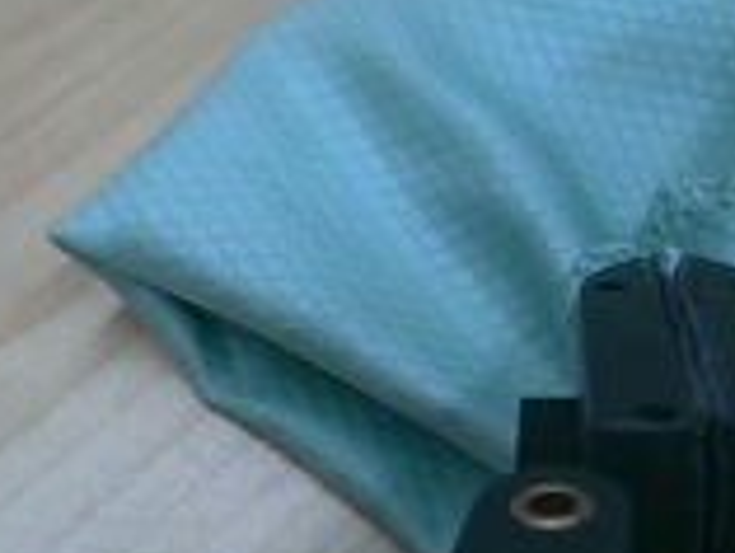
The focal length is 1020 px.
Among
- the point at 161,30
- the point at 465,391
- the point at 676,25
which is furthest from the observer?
the point at 161,30

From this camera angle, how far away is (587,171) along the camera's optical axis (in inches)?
4.85

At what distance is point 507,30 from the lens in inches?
5.64

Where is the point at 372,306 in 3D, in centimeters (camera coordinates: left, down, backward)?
(-0.1, 0.4, -12.1)

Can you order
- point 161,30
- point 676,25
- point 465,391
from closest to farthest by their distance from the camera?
point 465,391, point 676,25, point 161,30

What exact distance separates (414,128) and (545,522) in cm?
7.5

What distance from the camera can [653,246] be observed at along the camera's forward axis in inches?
4.05

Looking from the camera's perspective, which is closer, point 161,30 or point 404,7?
point 404,7

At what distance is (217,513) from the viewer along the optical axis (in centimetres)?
13.8

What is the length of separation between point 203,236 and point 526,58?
49mm

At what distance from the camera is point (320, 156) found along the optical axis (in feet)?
0.44

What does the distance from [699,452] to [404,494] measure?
0.06m

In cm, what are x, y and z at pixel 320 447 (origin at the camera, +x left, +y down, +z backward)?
(0.6, 2.2, -13.7)

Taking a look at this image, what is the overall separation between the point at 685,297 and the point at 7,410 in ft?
0.32

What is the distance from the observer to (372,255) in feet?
0.41

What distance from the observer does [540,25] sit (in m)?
0.14

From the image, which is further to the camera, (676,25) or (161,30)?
(161,30)

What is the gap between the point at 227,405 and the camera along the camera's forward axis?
14.4 cm

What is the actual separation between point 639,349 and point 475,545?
1.04 inches

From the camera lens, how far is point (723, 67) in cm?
12.7

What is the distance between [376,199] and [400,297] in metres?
0.01

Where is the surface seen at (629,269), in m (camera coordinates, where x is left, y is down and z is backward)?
(-0.025, -0.001, -0.096)

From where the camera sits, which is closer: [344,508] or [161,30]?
[344,508]
